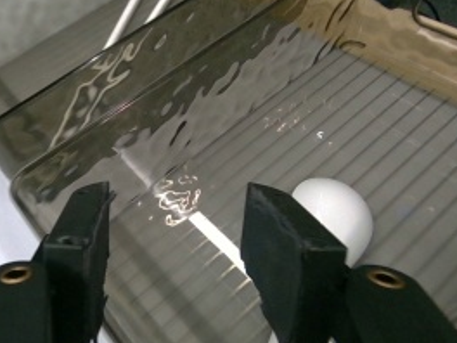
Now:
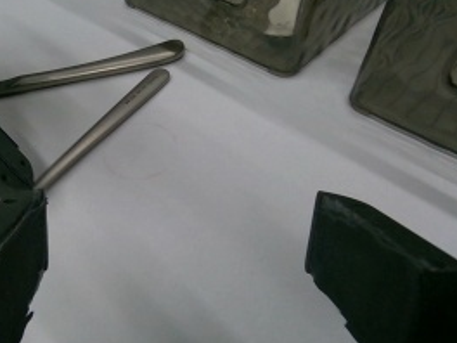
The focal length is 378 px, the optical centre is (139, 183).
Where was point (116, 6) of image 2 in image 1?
hidden
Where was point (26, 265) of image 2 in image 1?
on the gripper
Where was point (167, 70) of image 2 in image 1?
out of view
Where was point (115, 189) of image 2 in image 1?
out of view
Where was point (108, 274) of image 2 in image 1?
out of view
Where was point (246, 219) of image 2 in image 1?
out of view
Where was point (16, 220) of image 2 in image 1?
on the gripper
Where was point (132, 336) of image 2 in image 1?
out of view
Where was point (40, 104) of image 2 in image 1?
out of view
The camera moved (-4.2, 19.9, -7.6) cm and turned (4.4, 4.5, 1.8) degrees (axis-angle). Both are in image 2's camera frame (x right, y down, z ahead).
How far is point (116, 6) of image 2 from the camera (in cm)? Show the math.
In image 1: hidden, so can't triangulate
Depth by eye ≈ 28.9 cm
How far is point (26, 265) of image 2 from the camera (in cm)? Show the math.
In image 1: it moves with the camera, so can't triangulate
Depth by eye ≈ 8.0 cm
